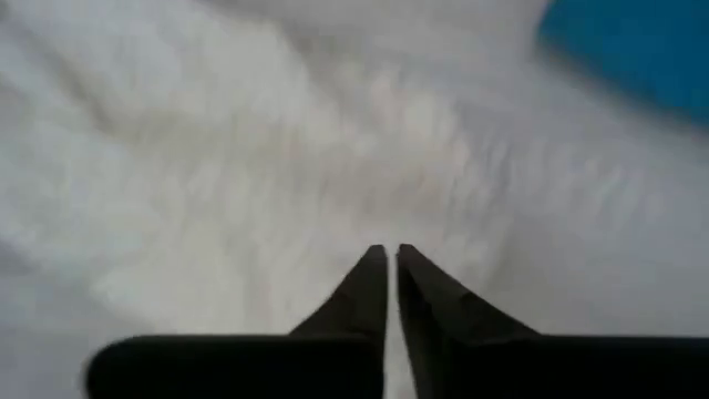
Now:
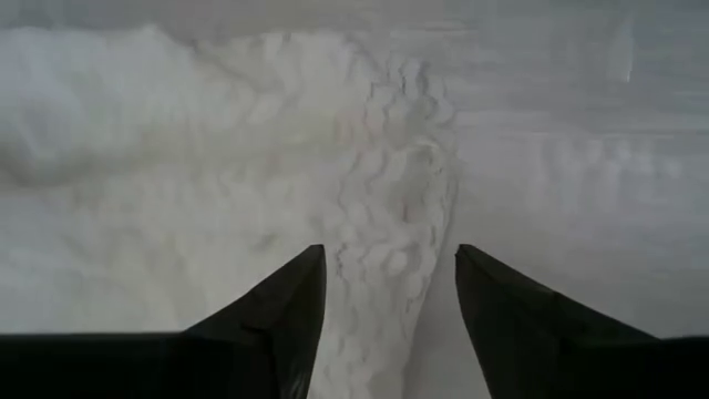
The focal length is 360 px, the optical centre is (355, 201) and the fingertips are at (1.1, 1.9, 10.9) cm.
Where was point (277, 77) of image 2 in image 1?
[380, 115]
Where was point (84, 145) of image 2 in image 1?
[174, 112]
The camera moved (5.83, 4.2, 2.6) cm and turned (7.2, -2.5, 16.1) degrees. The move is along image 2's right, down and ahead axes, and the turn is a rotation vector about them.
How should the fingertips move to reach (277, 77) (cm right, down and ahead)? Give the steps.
Same point in image 1: (380, 115)
Lens distortion: small
Without the rotation = (380, 115) rotated by (-7.2, 2.5, -16.1) degrees = (377, 155)
Disparity in x = 377 - 277 = 100 px
Pixels from centre = 377 - 355 = 22 px
Depth = (focal length · move right - pixels from centre · move ahead) / disparity = (360 · 5.83 - 22 · 2.6) / 100 = (2098.8 - 57.2) / 100 = 2041.6 / 100 = 20.4 cm
Right of the camera = (x - centre x) · depth / focal length = (277 - 355) · 20.4 / 360 = -4.4 cm
Down from the camera = (y - centre y) · depth / focal length = (77 - 201) · 20.4 / 360 = -7.0 cm
From the fingertips = (right, down, depth) - fingertips = (-4.4, -7.0, 20.4) - (1.1, 1.9, 10.9) = (-5.5, -8.9, 9.5) cm
Would closing now pinch that exact spot? no
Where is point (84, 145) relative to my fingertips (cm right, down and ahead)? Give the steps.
Same point in image 1: (174, 112)
Lens distortion: small
Without the rotation = (174, 112) rotated by (-7.2, 2.5, -16.1) degrees = (185, 209)
Disparity in x = 185 - 84 = 101 px
Pixels from centre = 185 - 355 = -170 px
Depth = (focal length · move right - pixels from centre · move ahead) / disparity = (360 · 5.83 - (-170) · 2.6) / 101 = (2098.8 - (-442)) / 101 = 2540.8 / 101 = 25.2 cm
Right of the camera ≈ -19.2 cm
Down from the camera ≈ -3.9 cm
From the fingertips = (right, down, depth) - fingertips = (-19.2, -3.9, 25.2) - (1.1, 1.9, 10.9) = (-20.3, -5.8, 14.3) cm
Would closing now pinch that exact spot? no
